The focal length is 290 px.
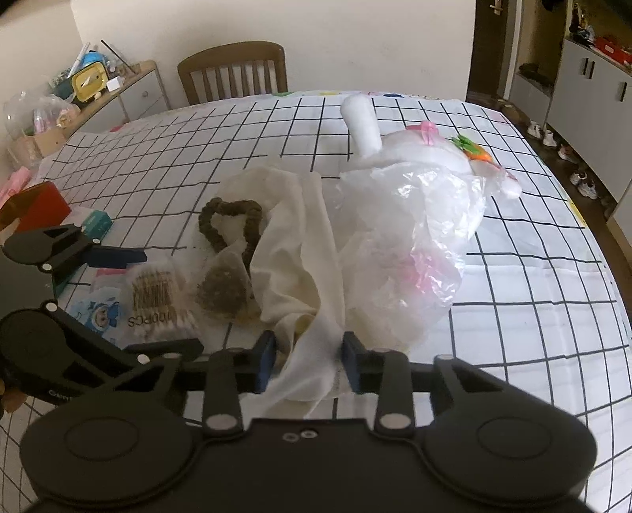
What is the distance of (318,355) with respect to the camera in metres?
0.128

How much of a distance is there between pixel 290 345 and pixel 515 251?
0.208 m

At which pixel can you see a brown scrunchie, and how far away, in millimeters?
(231, 221), 234 millimeters

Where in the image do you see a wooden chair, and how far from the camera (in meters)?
[230,64], 0.877 meters

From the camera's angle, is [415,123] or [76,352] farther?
[415,123]

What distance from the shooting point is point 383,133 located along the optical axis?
33.4 centimetres

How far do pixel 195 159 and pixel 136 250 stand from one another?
0.184 m

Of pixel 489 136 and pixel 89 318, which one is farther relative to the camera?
pixel 489 136

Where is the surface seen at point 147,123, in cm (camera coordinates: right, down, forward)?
(-31.8, -28.7, 46.4)

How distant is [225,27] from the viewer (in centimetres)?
78.9

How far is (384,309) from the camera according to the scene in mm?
158

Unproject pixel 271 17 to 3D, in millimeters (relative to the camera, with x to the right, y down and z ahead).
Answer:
(-136, -912, 766)

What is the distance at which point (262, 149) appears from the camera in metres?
0.333

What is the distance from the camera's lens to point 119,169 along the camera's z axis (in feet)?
1.209

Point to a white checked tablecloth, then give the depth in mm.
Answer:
(533, 316), 173 mm

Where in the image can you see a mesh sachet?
[225, 286]

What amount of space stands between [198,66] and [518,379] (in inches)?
48.24

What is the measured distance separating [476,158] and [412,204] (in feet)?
0.222

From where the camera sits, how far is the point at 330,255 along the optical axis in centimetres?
17.0

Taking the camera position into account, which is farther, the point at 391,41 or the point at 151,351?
the point at 391,41

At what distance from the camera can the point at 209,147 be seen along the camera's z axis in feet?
1.167

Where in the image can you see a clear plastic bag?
(411, 221)
